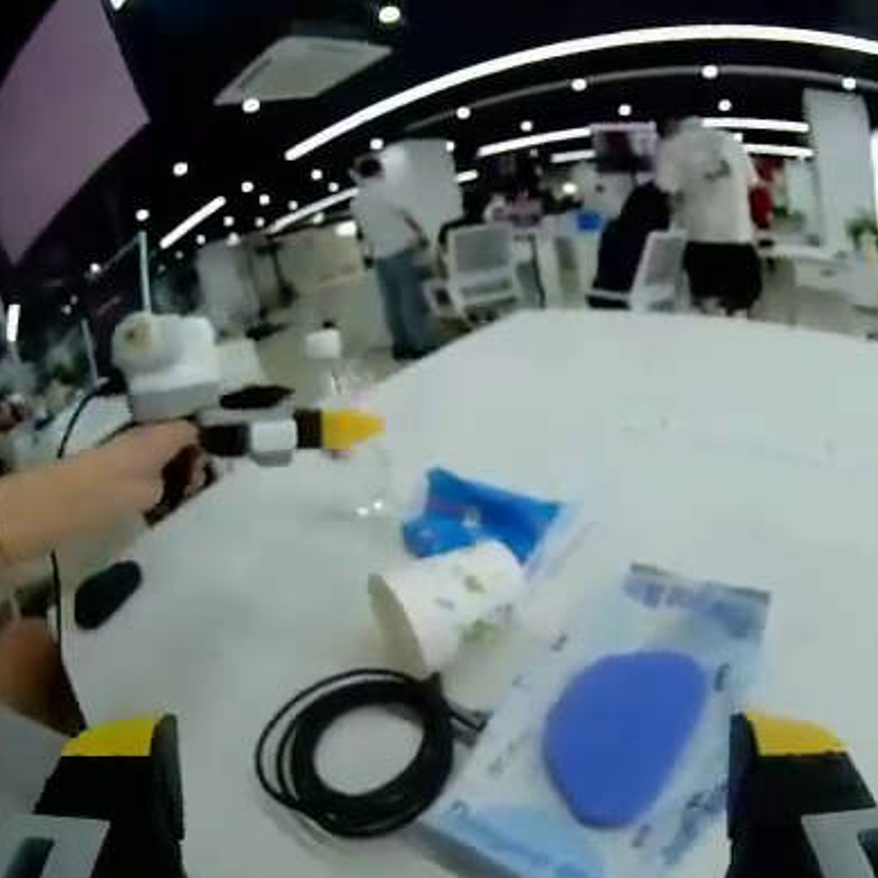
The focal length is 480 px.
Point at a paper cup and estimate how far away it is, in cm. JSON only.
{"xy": [432, 601], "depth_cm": 26.0}
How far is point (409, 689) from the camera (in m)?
0.264
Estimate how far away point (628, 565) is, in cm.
33.0
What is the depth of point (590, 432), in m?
0.516
